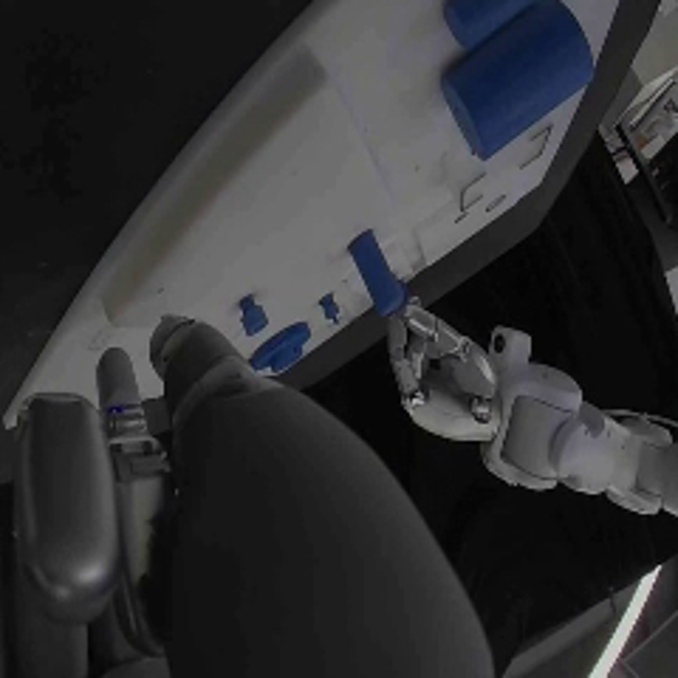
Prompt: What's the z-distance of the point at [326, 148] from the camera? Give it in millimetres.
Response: I'd estimate 126 mm.

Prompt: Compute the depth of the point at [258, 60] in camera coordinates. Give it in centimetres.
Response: Close to 10.4 cm.

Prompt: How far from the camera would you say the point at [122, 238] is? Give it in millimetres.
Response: Close to 118 mm.

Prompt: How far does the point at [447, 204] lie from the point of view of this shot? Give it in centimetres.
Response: That's 30.1 cm.

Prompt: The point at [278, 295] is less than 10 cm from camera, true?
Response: no

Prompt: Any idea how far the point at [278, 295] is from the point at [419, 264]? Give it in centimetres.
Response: Somewhere around 23.3 cm.

